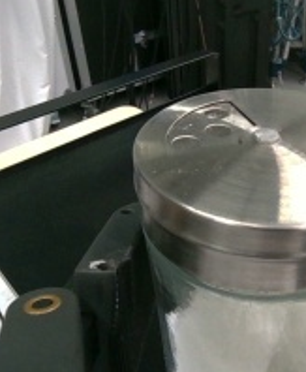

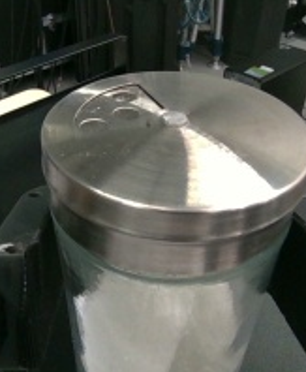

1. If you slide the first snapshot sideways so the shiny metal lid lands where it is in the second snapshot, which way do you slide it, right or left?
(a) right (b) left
b
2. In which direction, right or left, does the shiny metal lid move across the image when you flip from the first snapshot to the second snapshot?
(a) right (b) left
b
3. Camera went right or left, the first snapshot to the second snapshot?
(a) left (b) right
b
